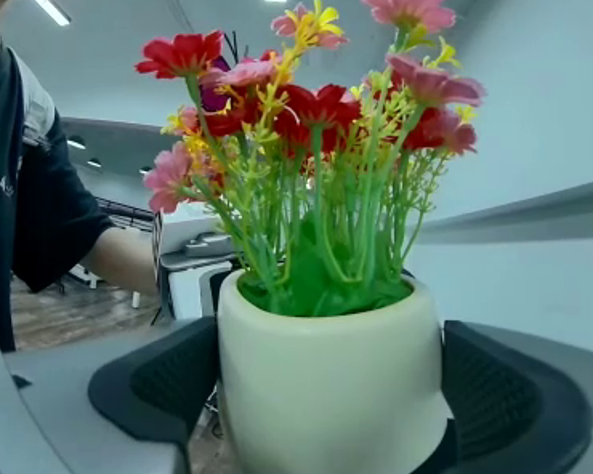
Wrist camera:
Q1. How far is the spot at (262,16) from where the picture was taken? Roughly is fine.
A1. I'd say 203 centimeters.

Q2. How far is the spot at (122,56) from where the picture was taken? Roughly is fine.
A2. I'd say 265 centimeters.

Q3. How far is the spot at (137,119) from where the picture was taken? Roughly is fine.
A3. I'd say 269 centimeters.

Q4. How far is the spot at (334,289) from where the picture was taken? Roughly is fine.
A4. I'd say 8 centimeters.

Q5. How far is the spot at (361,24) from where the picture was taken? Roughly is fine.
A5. I'd say 179 centimeters.

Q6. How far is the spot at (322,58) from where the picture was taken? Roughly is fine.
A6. I'd say 240 centimeters.

